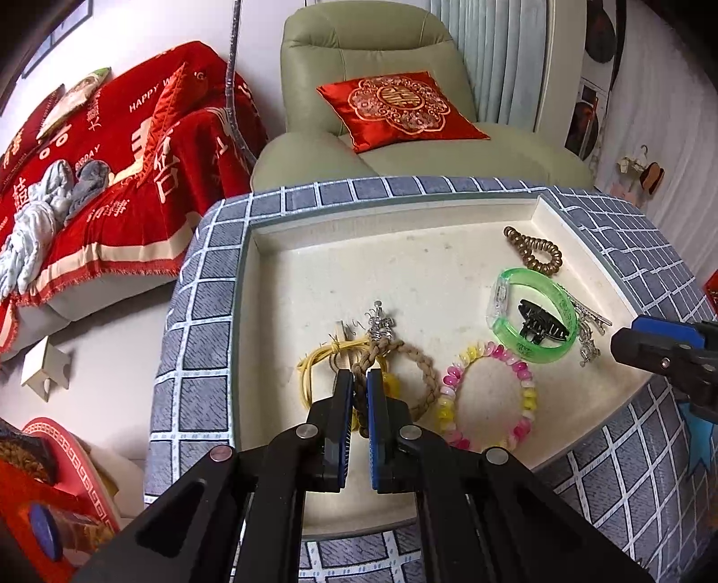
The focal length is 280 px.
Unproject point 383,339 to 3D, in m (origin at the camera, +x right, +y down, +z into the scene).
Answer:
(0.012, 0.019, 0.162)

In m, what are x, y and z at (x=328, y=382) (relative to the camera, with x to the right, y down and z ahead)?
(-0.020, 0.044, 0.157)

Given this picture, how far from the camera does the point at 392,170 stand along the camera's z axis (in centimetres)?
55.3

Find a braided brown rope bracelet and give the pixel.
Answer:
[422, 363]

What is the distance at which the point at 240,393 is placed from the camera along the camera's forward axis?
0.125m

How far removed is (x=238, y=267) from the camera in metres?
0.173

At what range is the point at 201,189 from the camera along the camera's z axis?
568 mm

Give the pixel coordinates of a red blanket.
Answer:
(112, 127)

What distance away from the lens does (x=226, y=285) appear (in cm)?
20.8

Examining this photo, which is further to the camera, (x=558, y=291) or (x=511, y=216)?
(x=511, y=216)

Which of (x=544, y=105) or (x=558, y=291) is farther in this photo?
(x=544, y=105)

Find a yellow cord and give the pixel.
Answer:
(306, 366)

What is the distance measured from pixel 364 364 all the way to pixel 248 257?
11.8cm

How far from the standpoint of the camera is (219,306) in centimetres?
19.5

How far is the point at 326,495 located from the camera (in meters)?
0.117

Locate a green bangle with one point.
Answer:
(530, 350)

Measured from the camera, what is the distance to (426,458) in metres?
0.065

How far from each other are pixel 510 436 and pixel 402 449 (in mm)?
96

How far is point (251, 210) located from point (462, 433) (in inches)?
11.31

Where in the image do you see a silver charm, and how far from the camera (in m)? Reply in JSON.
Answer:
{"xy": [382, 321], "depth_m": 0.177}

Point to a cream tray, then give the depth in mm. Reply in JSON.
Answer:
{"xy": [314, 251], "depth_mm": 227}

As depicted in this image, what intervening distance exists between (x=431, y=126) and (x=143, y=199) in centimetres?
84.4
